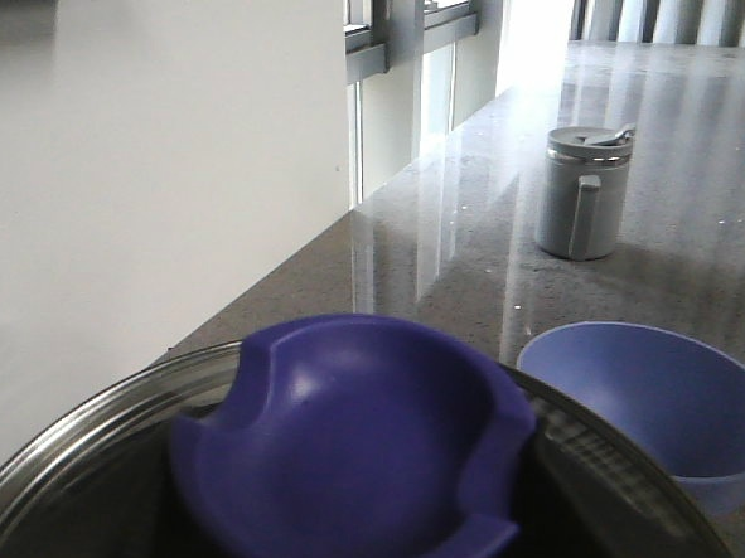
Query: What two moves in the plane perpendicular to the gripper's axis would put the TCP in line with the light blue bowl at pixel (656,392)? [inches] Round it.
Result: You'd move 8 in right and 6 in down.
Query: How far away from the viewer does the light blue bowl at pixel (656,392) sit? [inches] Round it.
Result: It's roughly 17 in from the lens.
